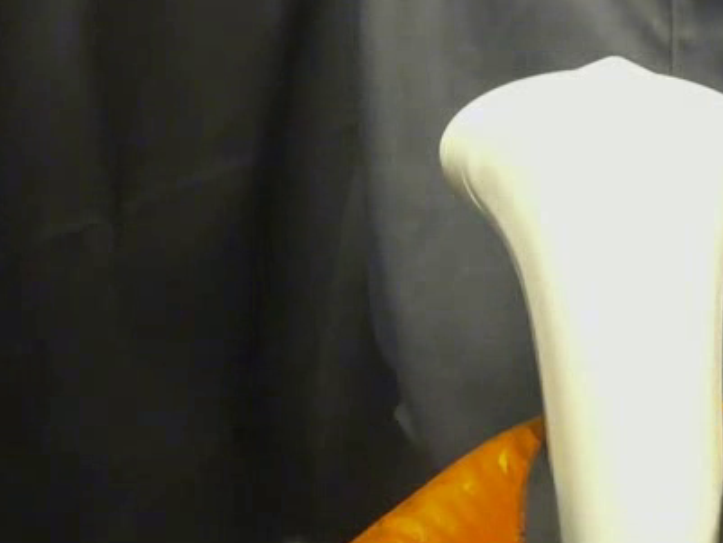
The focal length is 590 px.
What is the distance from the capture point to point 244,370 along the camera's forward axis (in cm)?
91.4

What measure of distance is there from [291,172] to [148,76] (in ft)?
1.02

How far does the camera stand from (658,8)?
208 millimetres

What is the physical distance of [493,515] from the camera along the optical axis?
102 mm

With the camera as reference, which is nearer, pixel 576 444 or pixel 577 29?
pixel 576 444

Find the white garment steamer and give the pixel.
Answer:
(613, 260)

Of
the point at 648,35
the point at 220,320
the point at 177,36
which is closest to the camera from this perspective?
the point at 648,35

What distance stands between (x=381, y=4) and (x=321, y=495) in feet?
3.26

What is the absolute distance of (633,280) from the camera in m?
0.11

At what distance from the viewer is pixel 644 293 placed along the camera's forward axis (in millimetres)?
110

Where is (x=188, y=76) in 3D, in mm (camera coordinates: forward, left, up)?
(786, 272, 285)

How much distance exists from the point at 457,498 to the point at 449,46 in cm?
22.8

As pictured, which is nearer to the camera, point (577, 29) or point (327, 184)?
point (577, 29)

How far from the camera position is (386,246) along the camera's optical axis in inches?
12.04

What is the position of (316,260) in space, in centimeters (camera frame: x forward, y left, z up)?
(102.0, 7.8, 1.9)

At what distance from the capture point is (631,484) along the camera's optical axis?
3.85 inches

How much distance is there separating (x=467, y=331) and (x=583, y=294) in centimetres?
18.1

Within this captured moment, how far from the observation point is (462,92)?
0.861 ft
